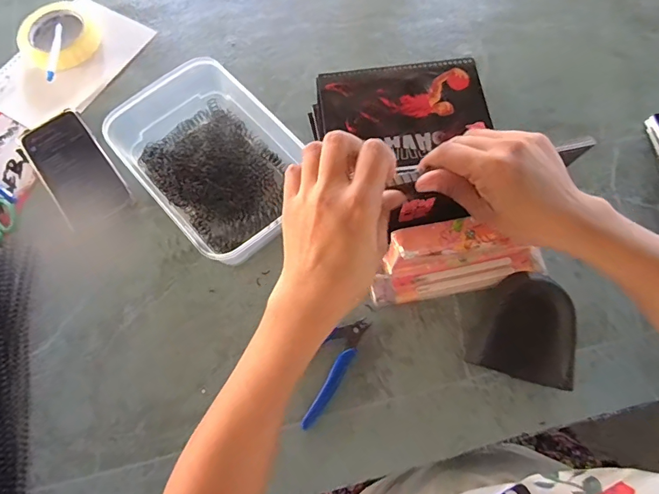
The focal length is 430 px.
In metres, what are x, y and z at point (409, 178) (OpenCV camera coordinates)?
(0.059, -0.050, 0.316)

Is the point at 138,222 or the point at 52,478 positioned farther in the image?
the point at 138,222

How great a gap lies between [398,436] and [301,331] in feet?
0.736

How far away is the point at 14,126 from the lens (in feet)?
1.882

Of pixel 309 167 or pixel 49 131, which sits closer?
pixel 309 167

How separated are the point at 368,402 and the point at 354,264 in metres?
0.237

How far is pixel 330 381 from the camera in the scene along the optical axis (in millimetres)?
447

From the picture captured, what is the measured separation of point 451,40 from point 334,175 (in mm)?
460

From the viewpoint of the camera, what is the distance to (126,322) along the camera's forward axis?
1.558 feet

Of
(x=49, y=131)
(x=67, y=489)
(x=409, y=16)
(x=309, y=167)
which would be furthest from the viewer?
(x=409, y=16)

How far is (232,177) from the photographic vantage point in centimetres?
50.5

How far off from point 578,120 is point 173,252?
0.533 m

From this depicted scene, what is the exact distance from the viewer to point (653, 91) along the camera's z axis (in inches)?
22.02

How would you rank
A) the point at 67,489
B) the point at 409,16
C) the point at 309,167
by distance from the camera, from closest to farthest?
the point at 309,167, the point at 67,489, the point at 409,16

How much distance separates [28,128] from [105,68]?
0.129 meters

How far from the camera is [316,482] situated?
41.6 centimetres

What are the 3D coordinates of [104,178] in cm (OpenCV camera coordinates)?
(-27.5, -8.4, 52.8)

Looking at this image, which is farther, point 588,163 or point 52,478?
point 588,163

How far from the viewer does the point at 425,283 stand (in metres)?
0.456

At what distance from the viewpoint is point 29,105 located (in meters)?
0.580

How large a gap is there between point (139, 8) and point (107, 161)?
274 millimetres

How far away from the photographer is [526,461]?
0.487m

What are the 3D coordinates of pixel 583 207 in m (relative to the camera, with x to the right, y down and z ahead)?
(0.170, -0.027, 0.289)
